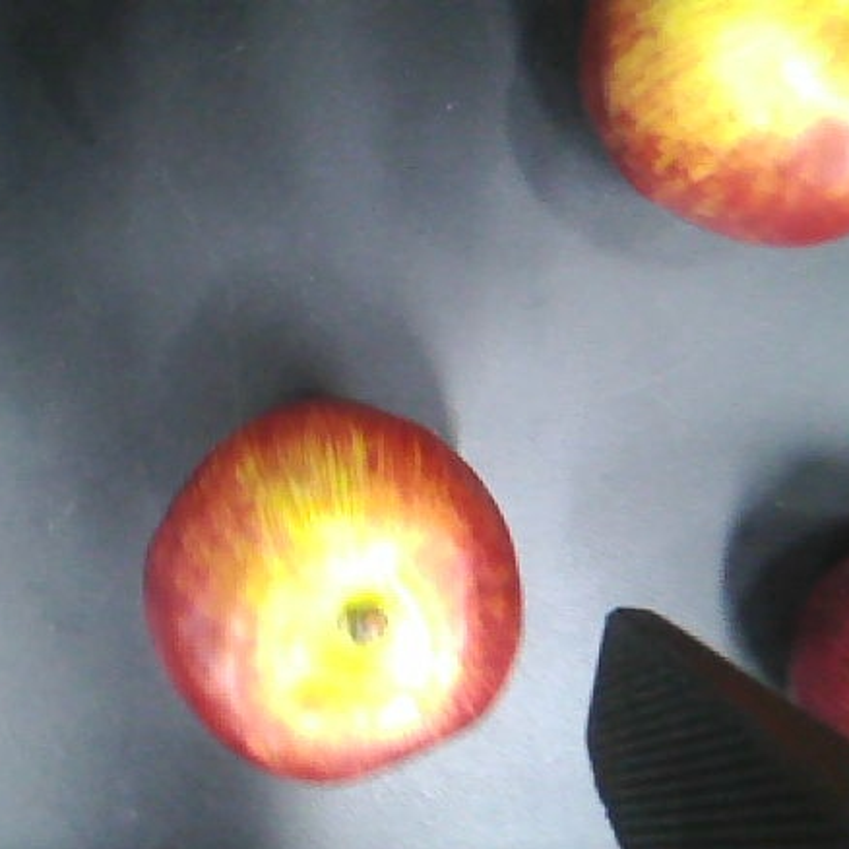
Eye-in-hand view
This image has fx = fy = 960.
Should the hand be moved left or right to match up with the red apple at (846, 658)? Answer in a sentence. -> For the red apple at (846, 658), it's right.
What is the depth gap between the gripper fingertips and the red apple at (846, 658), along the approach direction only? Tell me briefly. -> Something like 3.0 inches.
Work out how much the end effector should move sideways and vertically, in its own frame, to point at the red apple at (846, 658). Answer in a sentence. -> The gripper should go 4.8 inches to the right and 2.0 inches down.
